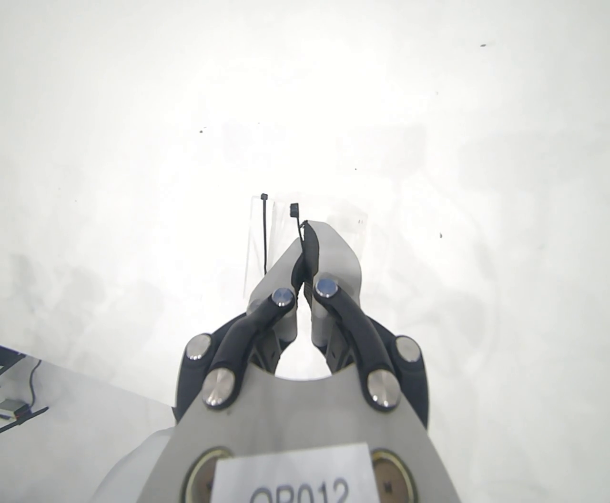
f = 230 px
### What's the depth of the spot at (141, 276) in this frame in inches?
10.5 in.

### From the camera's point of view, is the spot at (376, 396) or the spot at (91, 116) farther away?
The spot at (91, 116).

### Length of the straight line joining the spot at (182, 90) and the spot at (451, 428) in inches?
16.8 in.

